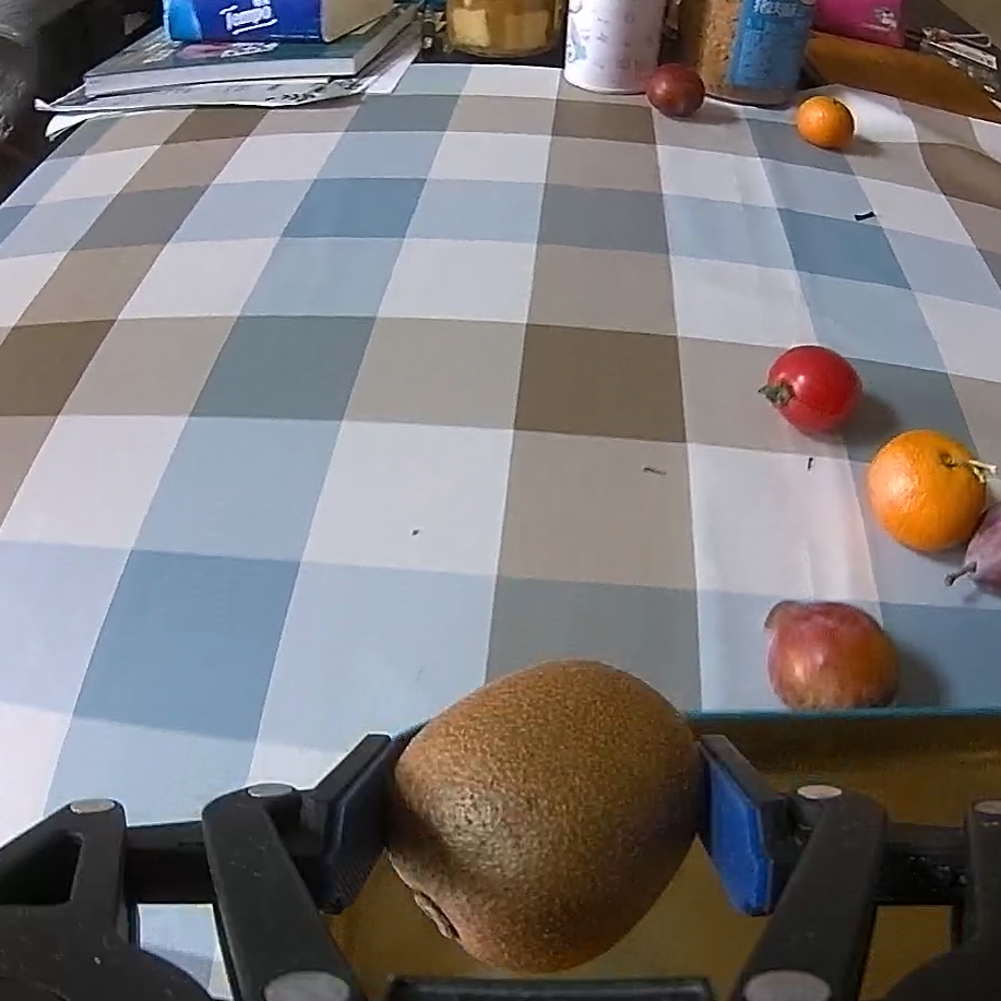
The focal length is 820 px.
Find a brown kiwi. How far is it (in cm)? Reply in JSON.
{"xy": [546, 813], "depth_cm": 11.9}
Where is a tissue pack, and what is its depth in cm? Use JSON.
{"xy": [267, 0], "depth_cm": 46.7}
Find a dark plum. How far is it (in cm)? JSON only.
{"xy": [674, 90], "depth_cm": 44.7}
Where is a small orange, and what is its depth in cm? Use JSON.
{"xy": [826, 122], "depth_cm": 44.2}
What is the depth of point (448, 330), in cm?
32.4
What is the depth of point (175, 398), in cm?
29.5
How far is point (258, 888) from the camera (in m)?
0.075
